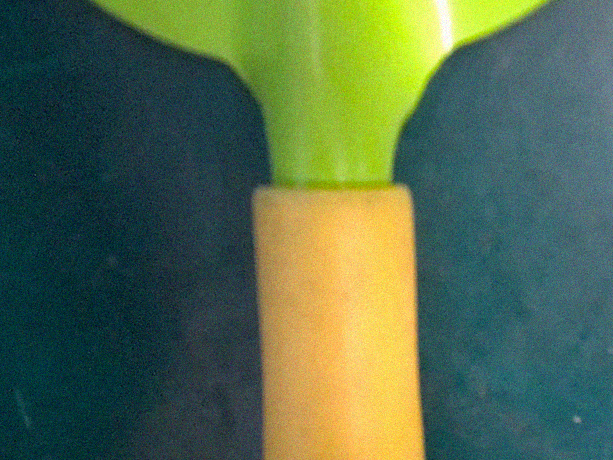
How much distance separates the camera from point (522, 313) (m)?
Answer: 0.063 metres
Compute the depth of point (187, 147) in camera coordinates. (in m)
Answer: 0.072 metres
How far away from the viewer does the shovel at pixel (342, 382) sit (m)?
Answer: 0.058 metres
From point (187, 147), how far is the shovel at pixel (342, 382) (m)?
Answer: 0.036 metres
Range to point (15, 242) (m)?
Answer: 0.087 metres
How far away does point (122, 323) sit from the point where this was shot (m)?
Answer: 0.087 metres
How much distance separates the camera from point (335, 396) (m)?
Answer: 0.058 metres
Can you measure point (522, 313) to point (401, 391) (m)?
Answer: 0.020 metres
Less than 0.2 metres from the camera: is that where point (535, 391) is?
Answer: yes
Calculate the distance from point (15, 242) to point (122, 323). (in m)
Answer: 0.019 metres
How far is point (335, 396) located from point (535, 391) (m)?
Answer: 0.032 metres
